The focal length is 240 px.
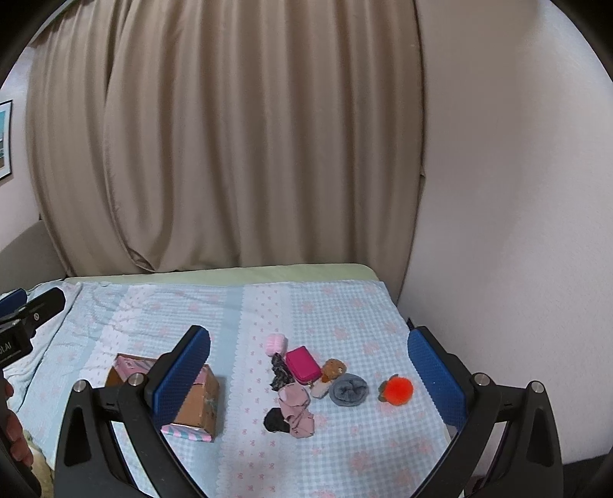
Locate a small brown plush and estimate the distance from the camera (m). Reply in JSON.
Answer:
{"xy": [333, 369], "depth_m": 0.549}

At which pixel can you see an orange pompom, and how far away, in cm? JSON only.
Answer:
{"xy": [398, 390], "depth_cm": 47.1}

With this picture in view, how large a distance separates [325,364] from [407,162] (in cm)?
73.0

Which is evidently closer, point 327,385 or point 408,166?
point 327,385

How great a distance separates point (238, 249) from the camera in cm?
106.1

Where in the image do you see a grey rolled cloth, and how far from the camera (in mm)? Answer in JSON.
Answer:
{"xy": [348, 390], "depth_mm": 477}

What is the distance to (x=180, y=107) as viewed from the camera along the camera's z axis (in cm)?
66.0

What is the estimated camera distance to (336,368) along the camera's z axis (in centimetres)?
55.2

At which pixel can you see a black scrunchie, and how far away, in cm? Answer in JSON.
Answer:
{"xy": [274, 419], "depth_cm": 46.0}

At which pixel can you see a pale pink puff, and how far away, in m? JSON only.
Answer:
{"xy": [276, 343], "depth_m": 0.632}

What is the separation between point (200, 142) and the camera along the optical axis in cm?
74.4

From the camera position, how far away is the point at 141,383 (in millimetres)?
61

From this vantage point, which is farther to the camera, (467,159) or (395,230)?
(395,230)

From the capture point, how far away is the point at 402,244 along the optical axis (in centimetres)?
92.9

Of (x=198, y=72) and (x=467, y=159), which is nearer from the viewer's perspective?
(x=467, y=159)

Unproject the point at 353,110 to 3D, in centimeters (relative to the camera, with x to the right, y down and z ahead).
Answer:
(18.0, -56.8, 74.4)

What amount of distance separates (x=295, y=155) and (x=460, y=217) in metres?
0.608

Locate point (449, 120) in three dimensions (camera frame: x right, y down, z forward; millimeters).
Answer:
(443, -436, 528)

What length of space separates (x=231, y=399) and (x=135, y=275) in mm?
884

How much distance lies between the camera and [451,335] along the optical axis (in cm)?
64.6

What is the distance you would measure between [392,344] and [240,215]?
2.472 ft

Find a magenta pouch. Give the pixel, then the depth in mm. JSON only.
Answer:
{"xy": [302, 366], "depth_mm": 569}

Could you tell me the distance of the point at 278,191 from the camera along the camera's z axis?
903mm
